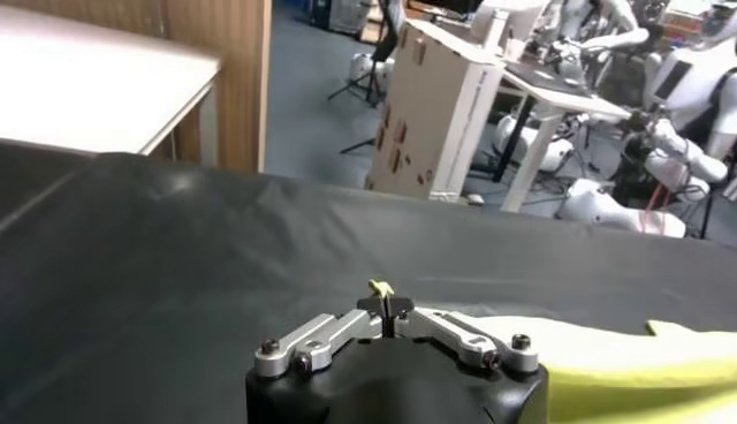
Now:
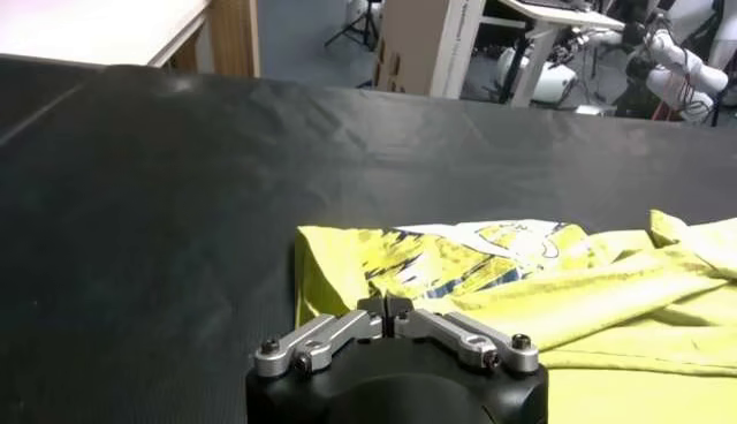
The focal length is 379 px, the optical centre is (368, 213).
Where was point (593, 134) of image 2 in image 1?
[629, 256]
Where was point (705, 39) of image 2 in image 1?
[701, 129]
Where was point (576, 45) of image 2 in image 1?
[576, 122]
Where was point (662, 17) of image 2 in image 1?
[664, 108]
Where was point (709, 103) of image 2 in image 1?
[706, 188]
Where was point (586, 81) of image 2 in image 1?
[580, 151]
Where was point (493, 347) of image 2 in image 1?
on the gripper
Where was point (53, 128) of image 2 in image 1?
[19, 243]
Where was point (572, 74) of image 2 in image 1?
[570, 146]
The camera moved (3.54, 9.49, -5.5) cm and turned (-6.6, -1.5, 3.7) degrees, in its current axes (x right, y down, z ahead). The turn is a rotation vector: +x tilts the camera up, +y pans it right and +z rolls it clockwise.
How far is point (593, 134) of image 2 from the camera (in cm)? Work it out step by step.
In image 1: (629, 256)
Lens distortion: small
Corrected for the turn = (629, 256) rotated by (6.6, 1.5, -3.7) degrees = (644, 195)
Shift in y = 195 - 134 = 61 px
Pixels from centre = 195 - 213 = -18 px
Depth = (focal length * move down - pixels from centre * move ahead) / shift = (379 * 9.49 - (-18) * (-5.5)) / 61 = (3596.71 - 99) / 61 = 3497.71 / 61 = 57.3 cm
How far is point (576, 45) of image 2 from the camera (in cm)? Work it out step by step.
In image 1: (576, 122)
Lens distortion: small
Corrected for the turn = (576, 122) rotated by (6.6, 1.5, -3.7) degrees = (589, 58)
Shift in x = 589 - 576 = 13 px
Pixels from centre = 589 - 368 = 221 px
Depth = (focal length * move right - pixels from centre * move ahead) / shift = (379 * 3.54 - 221 * (-5.5)) / 13 = (1341.66 - (-1215.5)) / 13 = 2557.16 / 13 = 196.7 cm
